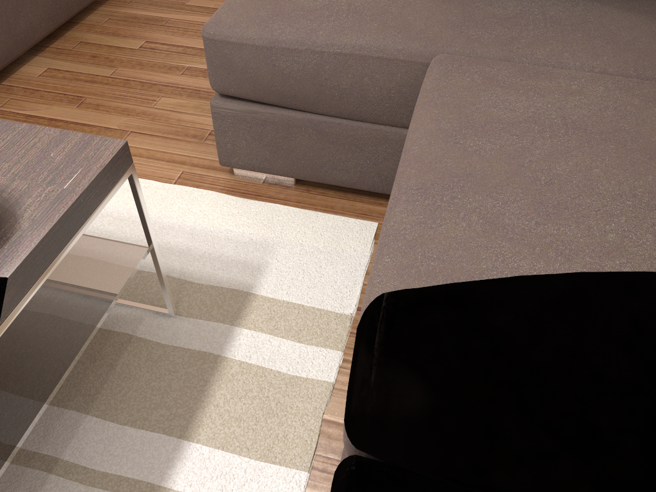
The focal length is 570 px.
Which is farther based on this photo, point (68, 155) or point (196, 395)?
point (196, 395)

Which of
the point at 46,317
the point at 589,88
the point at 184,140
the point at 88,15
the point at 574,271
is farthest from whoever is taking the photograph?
the point at 88,15

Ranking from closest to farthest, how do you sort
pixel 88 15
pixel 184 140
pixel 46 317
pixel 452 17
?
pixel 46 317 → pixel 452 17 → pixel 184 140 → pixel 88 15

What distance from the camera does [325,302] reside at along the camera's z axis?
155 cm

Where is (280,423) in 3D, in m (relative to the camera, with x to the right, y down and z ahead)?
(-0.11, 0.41, 1.30)

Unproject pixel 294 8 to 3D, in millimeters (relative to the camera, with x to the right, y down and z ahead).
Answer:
(-94, -662, 1579)

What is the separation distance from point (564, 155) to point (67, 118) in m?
1.85

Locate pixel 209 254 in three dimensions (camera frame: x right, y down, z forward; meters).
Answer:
(-0.35, 0.03, 1.67)

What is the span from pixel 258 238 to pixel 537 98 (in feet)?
2.87

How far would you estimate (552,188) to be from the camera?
3.27ft

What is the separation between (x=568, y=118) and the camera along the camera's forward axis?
117 centimetres

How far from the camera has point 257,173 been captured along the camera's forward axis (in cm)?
191

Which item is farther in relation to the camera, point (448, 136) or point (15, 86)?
point (15, 86)

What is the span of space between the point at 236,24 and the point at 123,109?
87 centimetres

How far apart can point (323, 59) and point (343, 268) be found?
1.89ft

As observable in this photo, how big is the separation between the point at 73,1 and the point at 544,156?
8.01 feet

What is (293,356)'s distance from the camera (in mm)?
1429

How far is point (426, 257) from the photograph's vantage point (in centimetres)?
91

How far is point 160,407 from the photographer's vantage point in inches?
52.1

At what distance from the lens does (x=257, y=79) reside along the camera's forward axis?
1609mm

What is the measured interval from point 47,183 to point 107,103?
4.47 ft

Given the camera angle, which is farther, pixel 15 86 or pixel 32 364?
pixel 15 86

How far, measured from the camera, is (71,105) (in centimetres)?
224
